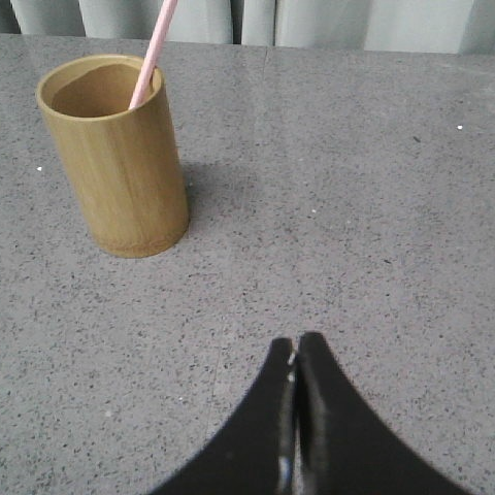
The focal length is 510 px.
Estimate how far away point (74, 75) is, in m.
0.35
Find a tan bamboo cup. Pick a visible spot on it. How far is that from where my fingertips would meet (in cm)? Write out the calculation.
Where the fingertips would meet: pixel (307, 374), depth ≈ 11.7 cm
Tan bamboo cup: pixel (118, 150), depth ≈ 32.0 cm
Forward = object depth - fingertip depth = 32.0 - 11.7 = 20.3 cm
Right of the fingertips ≈ -11.4 cm
Down from the fingertips ≈ -8.6 cm
Distance = √(forward² + right² + down²) = √(20.3² + (-11.4)² + (-8.6)²) = 24.8 cm
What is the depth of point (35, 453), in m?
0.30
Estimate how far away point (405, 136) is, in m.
0.52
